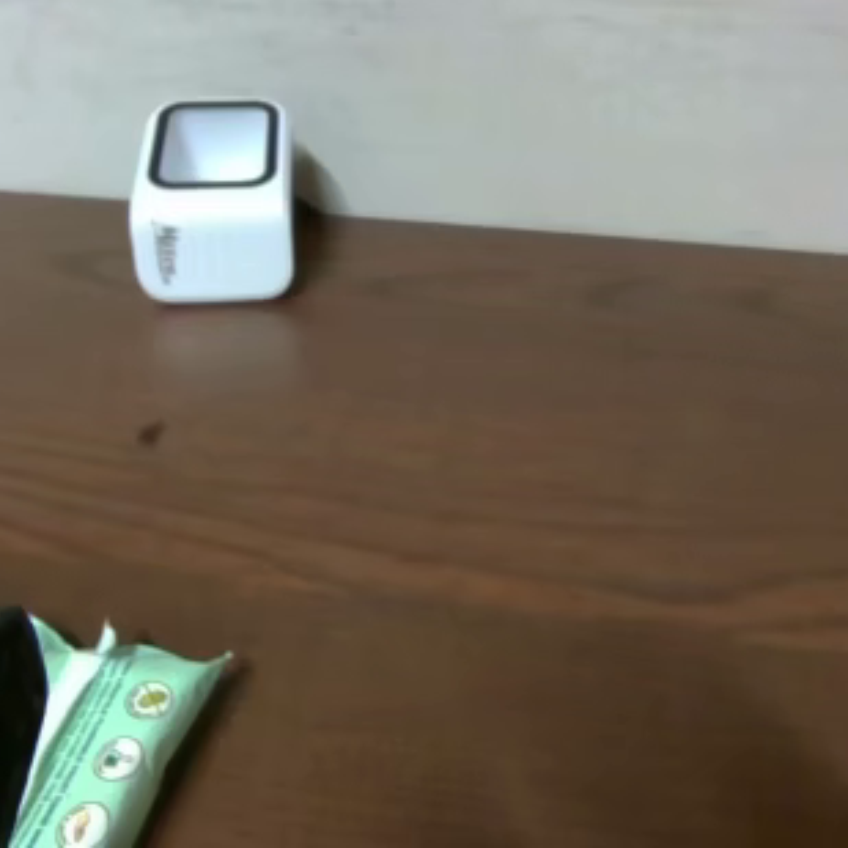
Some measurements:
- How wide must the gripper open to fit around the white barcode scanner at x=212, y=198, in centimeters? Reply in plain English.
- To fit around the white barcode scanner at x=212, y=198, the fingers should spread 8.8 centimeters.
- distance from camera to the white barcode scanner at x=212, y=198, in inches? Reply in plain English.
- The depth of the white barcode scanner at x=212, y=198 is 19.2 inches.
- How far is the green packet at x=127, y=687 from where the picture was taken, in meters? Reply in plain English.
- The distance from the camera to the green packet at x=127, y=687 is 0.257 meters.
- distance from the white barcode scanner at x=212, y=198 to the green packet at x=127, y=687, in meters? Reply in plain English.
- The green packet at x=127, y=687 lies at a distance from the white barcode scanner at x=212, y=198 of about 0.296 meters.
